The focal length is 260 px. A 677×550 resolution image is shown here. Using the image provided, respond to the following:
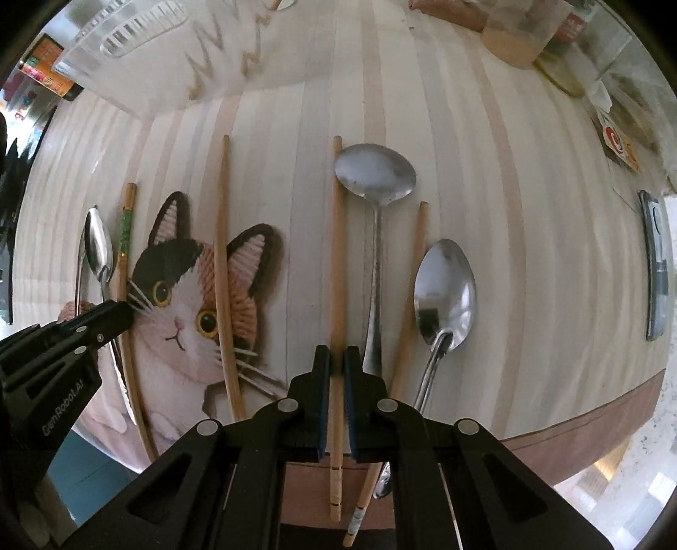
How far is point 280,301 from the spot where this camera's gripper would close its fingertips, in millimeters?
43

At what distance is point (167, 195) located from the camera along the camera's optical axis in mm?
134

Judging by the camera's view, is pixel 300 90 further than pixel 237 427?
Yes

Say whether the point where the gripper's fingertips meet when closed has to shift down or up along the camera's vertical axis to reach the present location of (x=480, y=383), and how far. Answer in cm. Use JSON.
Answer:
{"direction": "down", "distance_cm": 1.9}

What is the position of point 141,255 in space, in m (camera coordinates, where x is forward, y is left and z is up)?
(0.134, 0.129, 0.021)

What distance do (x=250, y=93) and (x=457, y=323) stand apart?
0.192 meters

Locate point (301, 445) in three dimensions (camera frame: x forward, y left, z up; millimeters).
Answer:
(62, 10, -44)

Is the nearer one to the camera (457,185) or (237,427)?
(237,427)

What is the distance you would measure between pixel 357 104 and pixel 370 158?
0.047 metres

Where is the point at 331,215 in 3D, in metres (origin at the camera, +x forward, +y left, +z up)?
(0.130, 0.003, 0.037)

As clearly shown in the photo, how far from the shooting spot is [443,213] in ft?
0.421

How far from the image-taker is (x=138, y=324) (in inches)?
5.27

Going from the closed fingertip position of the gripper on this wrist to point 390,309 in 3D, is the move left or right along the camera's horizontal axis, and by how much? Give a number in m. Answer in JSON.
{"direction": "right", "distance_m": 0.025}

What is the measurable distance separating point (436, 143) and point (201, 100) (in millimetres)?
166

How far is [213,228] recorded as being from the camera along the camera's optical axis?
132mm

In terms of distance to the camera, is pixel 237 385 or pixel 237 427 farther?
pixel 237 385

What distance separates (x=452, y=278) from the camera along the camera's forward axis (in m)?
0.123

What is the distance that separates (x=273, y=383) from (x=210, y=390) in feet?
0.137

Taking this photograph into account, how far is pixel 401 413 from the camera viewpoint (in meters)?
0.071

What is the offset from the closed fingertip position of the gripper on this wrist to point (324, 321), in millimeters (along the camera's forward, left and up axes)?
(1, 8, 19)

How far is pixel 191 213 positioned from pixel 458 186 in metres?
0.156

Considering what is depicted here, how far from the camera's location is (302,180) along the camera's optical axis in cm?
13.1

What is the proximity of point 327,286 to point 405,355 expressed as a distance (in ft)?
0.174

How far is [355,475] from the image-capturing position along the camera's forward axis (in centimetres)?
12.8

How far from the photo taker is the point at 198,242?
0.133 metres
